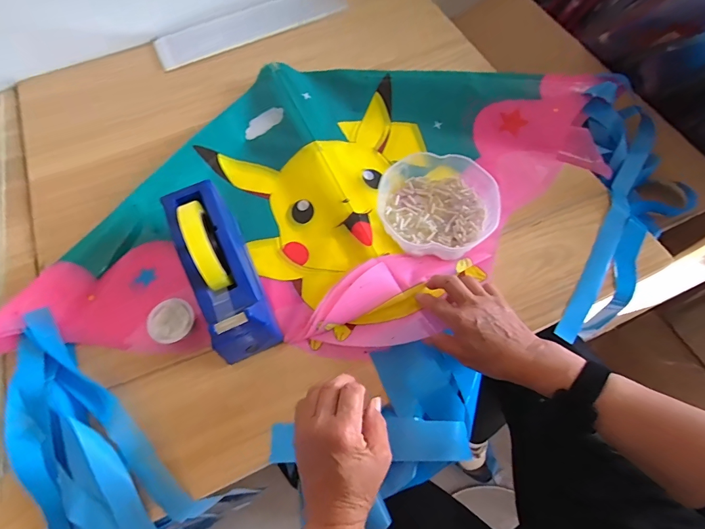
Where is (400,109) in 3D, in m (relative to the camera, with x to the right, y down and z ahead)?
(0.079, -0.257, 0.657)

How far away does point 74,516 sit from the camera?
39.8cm

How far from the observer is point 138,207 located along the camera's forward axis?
553 mm

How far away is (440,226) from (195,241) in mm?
312

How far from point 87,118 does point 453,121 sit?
62.9 centimetres

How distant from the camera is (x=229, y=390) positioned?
0.43 metres

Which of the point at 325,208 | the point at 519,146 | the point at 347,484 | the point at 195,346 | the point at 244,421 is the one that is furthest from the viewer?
the point at 519,146

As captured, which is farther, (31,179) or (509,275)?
(31,179)

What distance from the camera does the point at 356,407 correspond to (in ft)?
1.12

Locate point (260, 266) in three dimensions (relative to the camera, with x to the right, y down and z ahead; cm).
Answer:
(-12.4, 0.3, 52.9)

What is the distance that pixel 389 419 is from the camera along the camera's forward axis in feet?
1.46

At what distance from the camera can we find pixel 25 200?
1.993ft

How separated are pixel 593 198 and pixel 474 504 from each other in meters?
0.64

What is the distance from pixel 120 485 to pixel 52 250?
353mm

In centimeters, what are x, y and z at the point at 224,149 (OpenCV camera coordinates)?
(-20.4, -18.3, 62.7)

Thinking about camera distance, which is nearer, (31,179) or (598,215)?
(598,215)

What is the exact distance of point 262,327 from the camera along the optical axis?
0.42 metres

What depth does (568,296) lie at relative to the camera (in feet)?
1.63

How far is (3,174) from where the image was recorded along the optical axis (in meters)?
0.63

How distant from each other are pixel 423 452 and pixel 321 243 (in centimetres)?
28.6

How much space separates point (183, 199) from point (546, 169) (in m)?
0.52

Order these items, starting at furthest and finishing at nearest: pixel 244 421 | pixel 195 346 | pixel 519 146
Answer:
1. pixel 519 146
2. pixel 195 346
3. pixel 244 421

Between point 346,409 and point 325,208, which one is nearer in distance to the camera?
point 346,409
